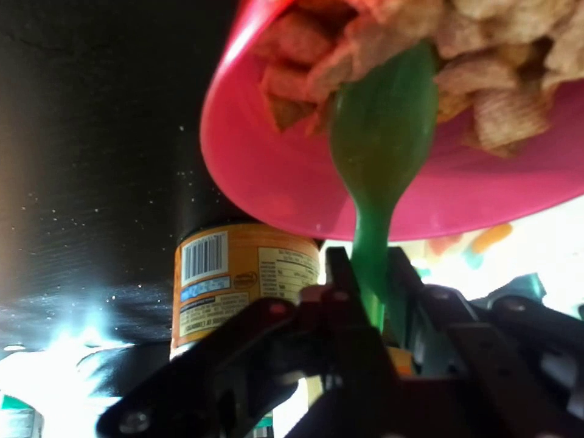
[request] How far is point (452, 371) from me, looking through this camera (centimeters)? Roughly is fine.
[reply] about 10 centimeters
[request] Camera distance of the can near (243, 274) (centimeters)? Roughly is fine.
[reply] about 22 centimeters
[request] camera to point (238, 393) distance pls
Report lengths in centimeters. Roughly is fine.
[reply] about 10 centimeters
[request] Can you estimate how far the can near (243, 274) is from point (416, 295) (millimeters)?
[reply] about 107 millimeters
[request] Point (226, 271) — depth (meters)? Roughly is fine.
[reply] about 0.22 meters
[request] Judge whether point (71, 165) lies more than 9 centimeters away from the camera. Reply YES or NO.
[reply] YES
